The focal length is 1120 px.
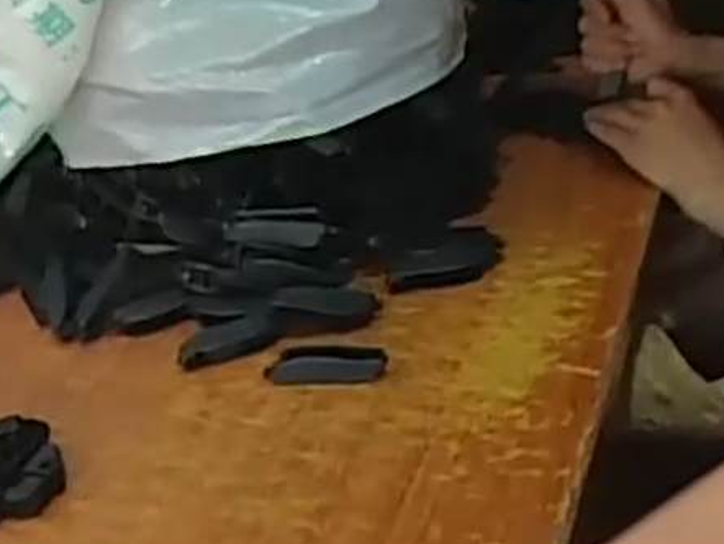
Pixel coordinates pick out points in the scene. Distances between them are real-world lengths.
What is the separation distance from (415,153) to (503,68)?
0.317 meters

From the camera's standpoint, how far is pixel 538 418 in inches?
24.83

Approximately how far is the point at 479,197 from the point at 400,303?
14.6cm

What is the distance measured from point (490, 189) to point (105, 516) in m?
0.412

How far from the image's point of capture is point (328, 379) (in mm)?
683

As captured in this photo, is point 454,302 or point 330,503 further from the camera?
point 454,302

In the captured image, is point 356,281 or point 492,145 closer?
point 356,281

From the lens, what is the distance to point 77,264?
2.650ft

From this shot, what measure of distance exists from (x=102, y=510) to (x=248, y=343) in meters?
0.154

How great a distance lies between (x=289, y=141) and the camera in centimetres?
76.1

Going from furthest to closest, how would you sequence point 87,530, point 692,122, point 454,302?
point 692,122, point 454,302, point 87,530

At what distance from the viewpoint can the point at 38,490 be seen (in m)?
0.604

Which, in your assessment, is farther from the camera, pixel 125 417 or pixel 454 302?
pixel 454 302

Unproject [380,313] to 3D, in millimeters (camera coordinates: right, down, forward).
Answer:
(12, 27, 728)

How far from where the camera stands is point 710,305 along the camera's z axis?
0.951 meters

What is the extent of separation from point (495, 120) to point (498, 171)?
0.196ft

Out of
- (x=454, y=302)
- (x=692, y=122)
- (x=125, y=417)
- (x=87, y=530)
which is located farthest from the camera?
(x=692, y=122)

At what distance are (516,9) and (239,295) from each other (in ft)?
2.065

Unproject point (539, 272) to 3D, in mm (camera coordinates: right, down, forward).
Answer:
(121, 1, 765)

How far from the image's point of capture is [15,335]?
0.759 meters

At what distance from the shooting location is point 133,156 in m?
0.789

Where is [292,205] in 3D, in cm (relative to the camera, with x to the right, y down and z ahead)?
(-4.7, -4.5, 76.7)

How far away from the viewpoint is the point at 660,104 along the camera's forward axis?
86.1 cm
